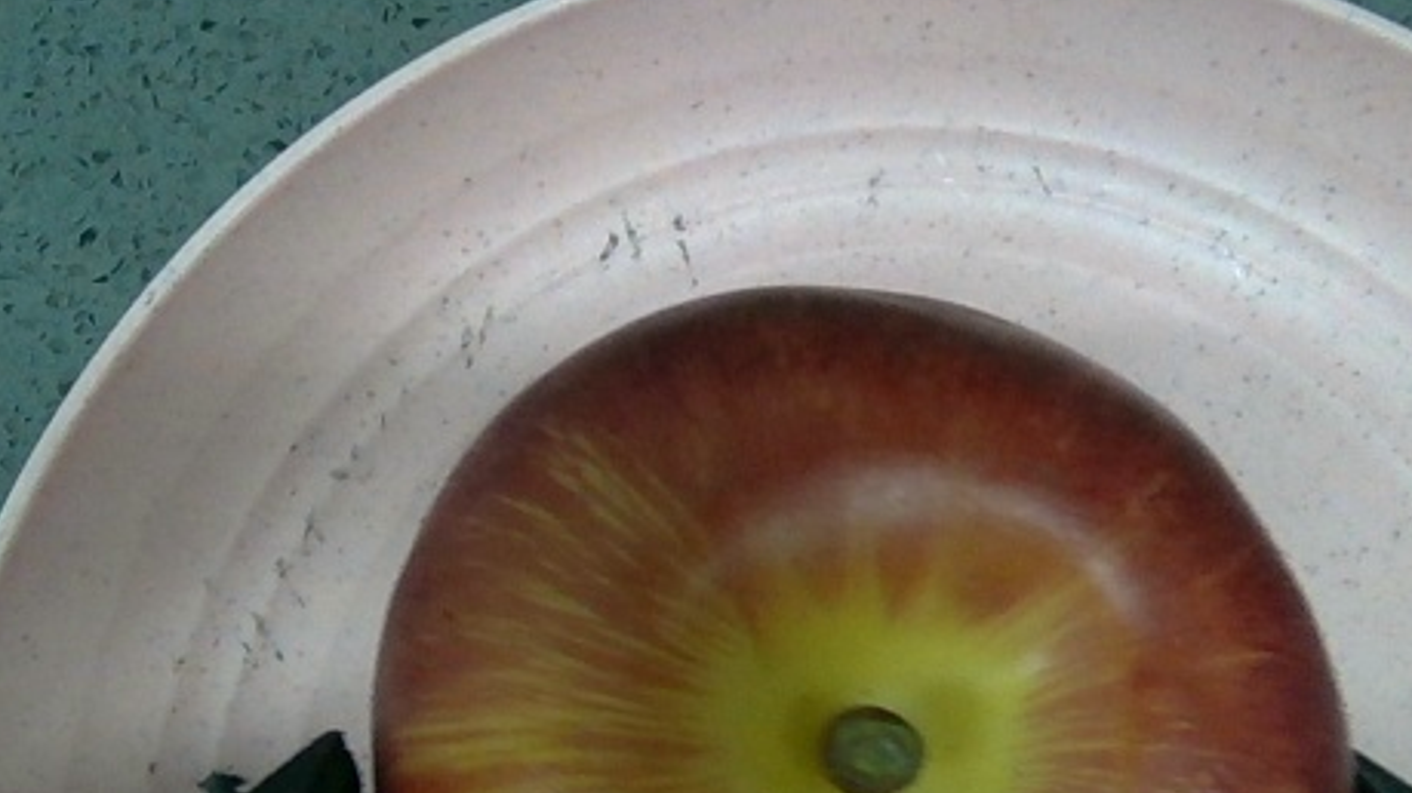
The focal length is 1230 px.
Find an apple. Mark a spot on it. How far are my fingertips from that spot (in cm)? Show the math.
Where the fingertips would meet: pixel (830, 782), depth ≈ 10.2 cm
Apple: pixel (862, 754), depth ≈ 7.7 cm
Forward = object depth - fingertip depth = 7.7 - 10.2 = -2.5 cm
Right of the fingertips ≈ 0.0 cm
Down from the fingertips ≈ -0.6 cm
Total distance = √(forward² + right² + down²) = √((-2.5)² + 0.0² + (-0.6)²) = 2.6 cm
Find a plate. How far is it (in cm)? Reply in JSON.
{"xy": [1407, 296], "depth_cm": 15.5}
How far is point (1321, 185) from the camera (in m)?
0.155
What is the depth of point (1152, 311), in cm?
16.1
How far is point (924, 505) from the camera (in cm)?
8.0
